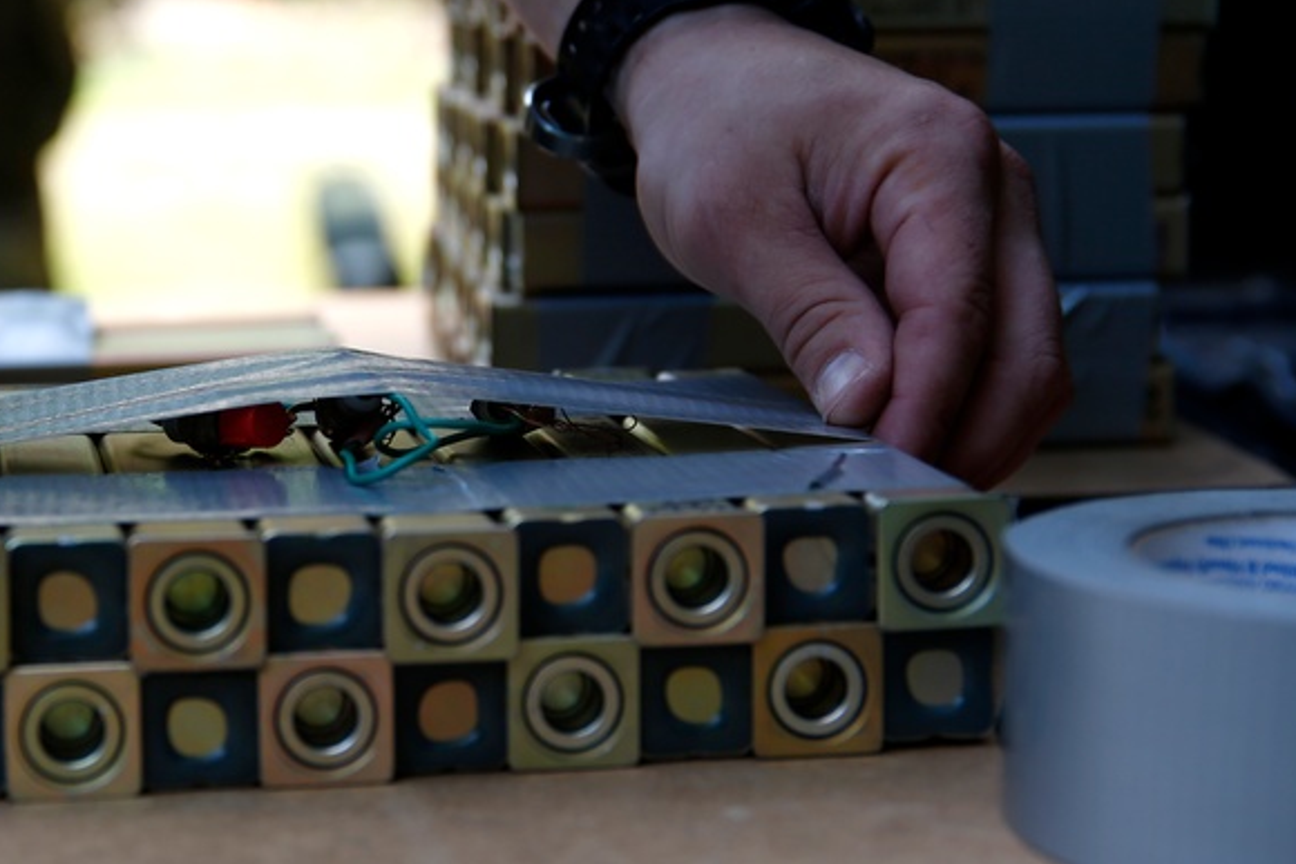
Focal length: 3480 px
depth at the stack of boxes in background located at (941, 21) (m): 0.982
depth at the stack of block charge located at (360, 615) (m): 0.674
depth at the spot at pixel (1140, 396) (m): 1.014
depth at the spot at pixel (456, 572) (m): 0.675
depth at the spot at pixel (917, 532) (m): 0.687
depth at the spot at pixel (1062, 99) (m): 0.993
